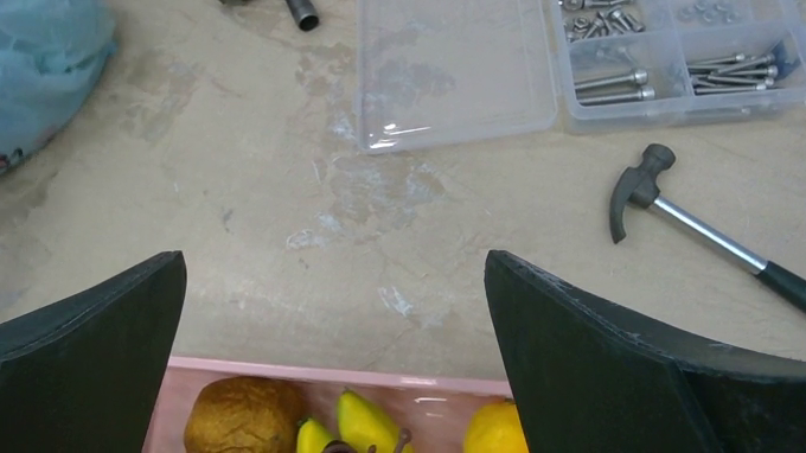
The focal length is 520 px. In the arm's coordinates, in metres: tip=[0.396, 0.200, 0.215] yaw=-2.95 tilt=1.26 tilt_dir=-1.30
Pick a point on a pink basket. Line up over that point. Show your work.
Pink basket: pixel (336, 372)
Going straight down, the gripper lands at: (411, 347)
Offset right in the image ≈ -0.029 m
Offset up in the image ≈ -0.020 m
Image right, in the arm's axes = (cos(yaw), sin(yaw)) = (cos(-2.95), sin(-2.95)) = (-0.982, -0.190)
Image up, in the arm's axes = (-sin(yaw), cos(yaw)) = (0.190, -0.982)
Move = offset right × image right + offset up × image up = -0.029 × (-0.982, -0.190) + (-0.020) × (0.190, -0.982) = (0.025, 0.025) m
New position = tip + move = (0.396, 0.200) + (0.025, 0.025) = (0.421, 0.225) m
Length of the move = √(0.025² + 0.025²) = 0.035 m
Lined up before moving (within 0.02 m)? 0.035 ≥ 0.02, so no
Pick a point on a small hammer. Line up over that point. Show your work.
Small hammer: pixel (704, 227)
Going straight down, the gripper lands at: (411, 347)
Offset right in the image ≈ 0.176 m
Offset up in the image ≈ 0.058 m
Image right, in the arm's axes = (cos(yaw), sin(yaw)) = (cos(-2.95), sin(-2.95)) = (-0.982, -0.190)
Image up, in the arm's axes = (-sin(yaw), cos(yaw)) = (0.190, -0.982)
Move = offset right × image right + offset up × image up = 0.176 × (-0.982, -0.190) + 0.058 × (0.190, -0.982) = (-0.162, -0.090) m
New position = tip + move = (0.396, 0.200) + (-0.162, -0.090) = (0.234, 0.110) m
Length of the move = √((-0.162)² + (-0.090)²) = 0.185 m
Lined up before moving (within 0.02 m)? 0.185 ≥ 0.02, so no
